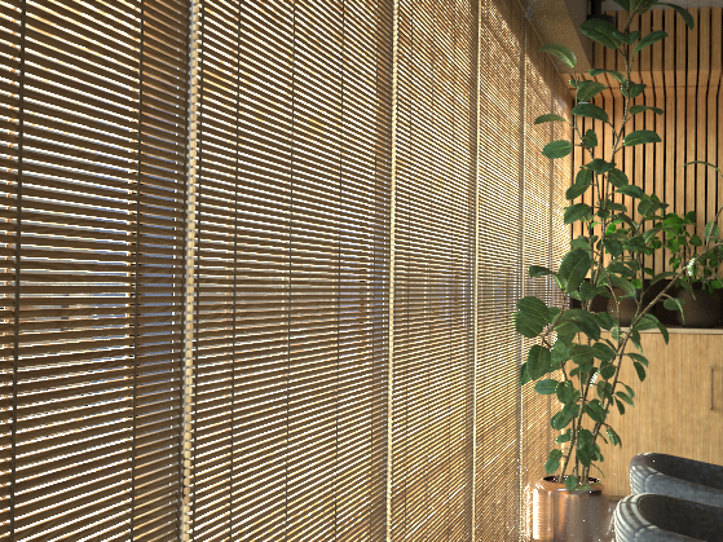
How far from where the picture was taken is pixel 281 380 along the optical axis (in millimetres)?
2547

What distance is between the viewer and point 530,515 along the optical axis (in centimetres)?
673

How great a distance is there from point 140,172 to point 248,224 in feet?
1.59

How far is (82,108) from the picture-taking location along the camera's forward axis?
1.71 meters

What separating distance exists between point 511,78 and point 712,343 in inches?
129

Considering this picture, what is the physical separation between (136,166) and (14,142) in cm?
34

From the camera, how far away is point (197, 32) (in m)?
2.11

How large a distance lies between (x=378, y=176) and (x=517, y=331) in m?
2.95

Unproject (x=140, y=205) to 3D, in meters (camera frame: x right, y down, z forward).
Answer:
(-0.39, -0.12, 2.08)

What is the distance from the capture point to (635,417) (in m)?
8.29

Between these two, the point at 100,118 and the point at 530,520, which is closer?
the point at 100,118

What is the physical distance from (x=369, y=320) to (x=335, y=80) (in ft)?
2.32

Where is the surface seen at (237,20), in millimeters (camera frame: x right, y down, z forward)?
(-245, -498, 2299)

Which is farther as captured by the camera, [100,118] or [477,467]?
[477,467]

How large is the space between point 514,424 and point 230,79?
409 cm

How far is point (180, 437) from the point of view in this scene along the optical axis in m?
2.05

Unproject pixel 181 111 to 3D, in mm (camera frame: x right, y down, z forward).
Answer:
(-313, -279, 2039)

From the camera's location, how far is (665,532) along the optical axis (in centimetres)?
296

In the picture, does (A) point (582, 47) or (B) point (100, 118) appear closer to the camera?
(B) point (100, 118)

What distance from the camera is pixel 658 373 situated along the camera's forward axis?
27.0 ft

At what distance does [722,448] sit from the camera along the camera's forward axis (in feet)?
26.6

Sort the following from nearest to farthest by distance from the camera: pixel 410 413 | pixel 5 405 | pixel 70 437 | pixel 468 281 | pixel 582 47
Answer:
pixel 5 405 → pixel 70 437 → pixel 410 413 → pixel 468 281 → pixel 582 47

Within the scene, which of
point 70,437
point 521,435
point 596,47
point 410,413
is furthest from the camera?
point 596,47
